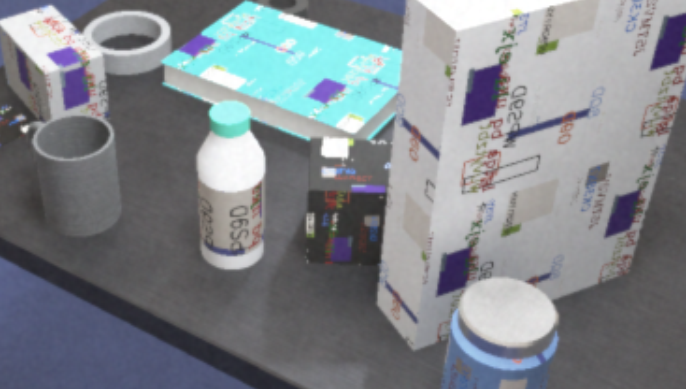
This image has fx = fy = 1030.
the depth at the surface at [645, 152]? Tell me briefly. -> Close to 781 mm.
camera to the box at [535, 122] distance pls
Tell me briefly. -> Somewhere near 699 mm.
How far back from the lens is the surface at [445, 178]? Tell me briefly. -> 688 mm or so.
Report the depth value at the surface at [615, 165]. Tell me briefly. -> Around 772 mm.
